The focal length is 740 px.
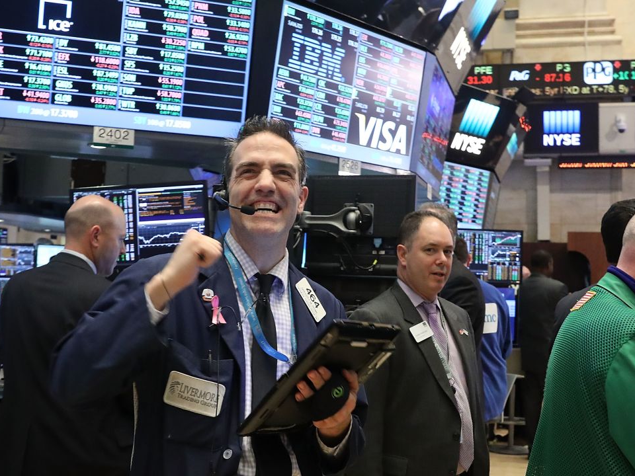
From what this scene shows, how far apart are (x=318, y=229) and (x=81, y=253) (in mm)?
1032

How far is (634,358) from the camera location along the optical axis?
170 centimetres

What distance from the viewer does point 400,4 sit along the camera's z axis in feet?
16.9

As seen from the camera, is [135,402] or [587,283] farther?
[587,283]

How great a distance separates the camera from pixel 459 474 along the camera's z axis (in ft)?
9.20

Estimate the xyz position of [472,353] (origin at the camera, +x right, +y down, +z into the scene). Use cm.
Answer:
(65, 48, 308)

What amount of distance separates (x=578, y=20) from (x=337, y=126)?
9985 mm

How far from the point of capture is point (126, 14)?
406cm

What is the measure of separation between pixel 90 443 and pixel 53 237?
27.7ft

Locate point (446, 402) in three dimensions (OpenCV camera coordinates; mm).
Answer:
(480, 609, 2732)

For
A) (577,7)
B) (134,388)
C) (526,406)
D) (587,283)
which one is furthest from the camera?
(577,7)

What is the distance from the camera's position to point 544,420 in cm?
198

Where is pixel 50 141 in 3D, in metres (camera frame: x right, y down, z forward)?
(-1.49, -0.54, 4.24)

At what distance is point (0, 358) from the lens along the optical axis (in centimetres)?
314

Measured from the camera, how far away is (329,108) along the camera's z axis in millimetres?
4724

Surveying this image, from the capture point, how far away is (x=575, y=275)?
444 inches

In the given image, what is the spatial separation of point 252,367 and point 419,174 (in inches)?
161

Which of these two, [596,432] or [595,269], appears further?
[595,269]

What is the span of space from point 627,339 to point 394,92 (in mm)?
3610

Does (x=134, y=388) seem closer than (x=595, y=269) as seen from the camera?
Yes

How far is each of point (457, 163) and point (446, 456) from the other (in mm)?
6164

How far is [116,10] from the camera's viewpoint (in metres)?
4.04

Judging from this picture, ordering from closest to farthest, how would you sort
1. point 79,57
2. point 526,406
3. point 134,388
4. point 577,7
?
1. point 134,388
2. point 79,57
3. point 526,406
4. point 577,7
